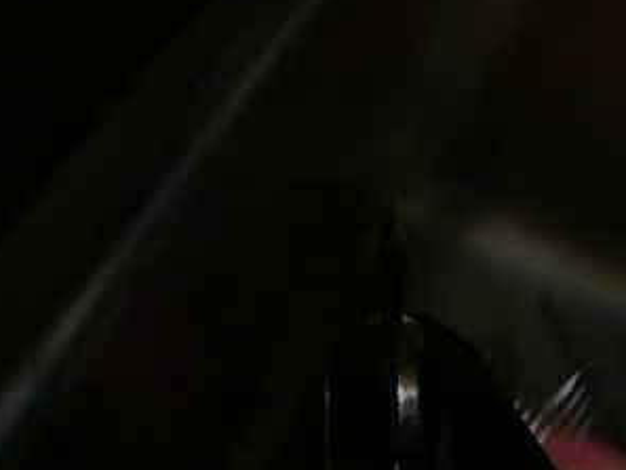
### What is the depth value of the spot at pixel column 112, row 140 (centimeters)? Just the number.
18.0

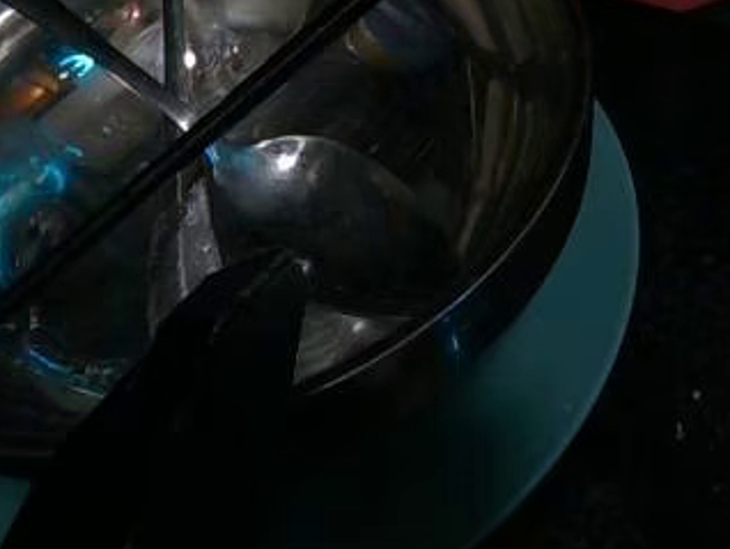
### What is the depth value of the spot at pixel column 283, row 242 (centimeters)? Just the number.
22.4

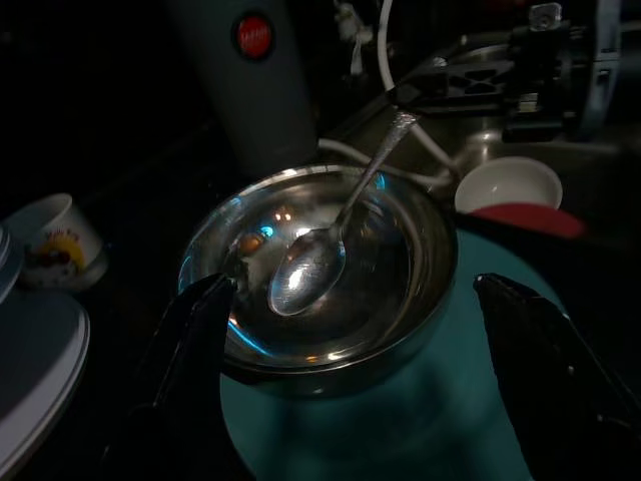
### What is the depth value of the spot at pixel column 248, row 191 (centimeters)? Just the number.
27.7

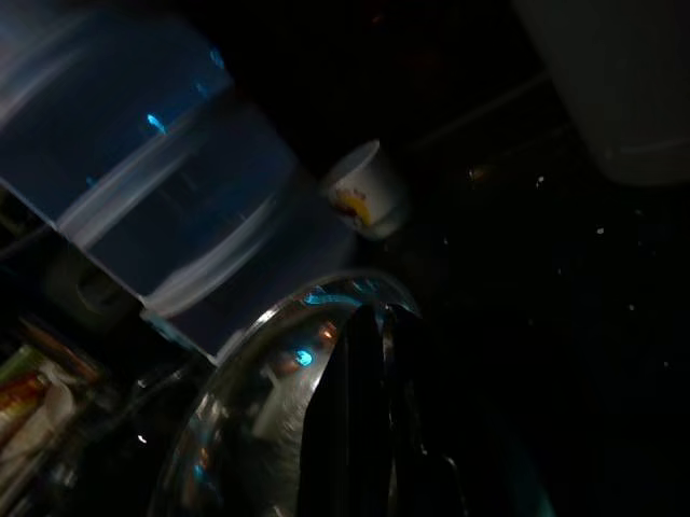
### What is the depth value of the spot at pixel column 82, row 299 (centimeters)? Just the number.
61.4

